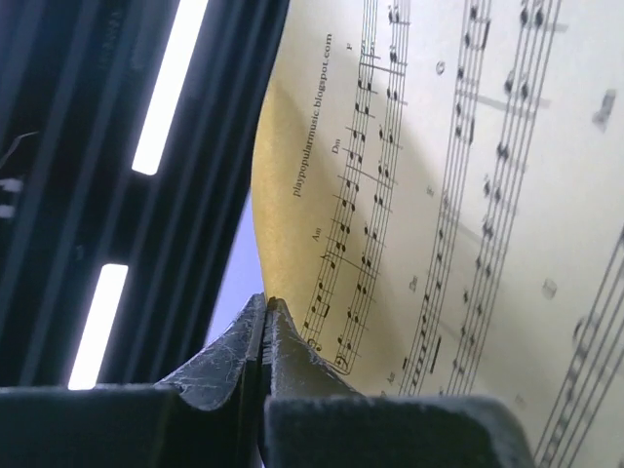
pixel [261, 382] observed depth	0.08 metres
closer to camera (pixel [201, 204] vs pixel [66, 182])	pixel [66, 182]
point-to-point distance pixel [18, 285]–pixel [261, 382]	1.57 metres
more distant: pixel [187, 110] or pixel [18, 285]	pixel [187, 110]
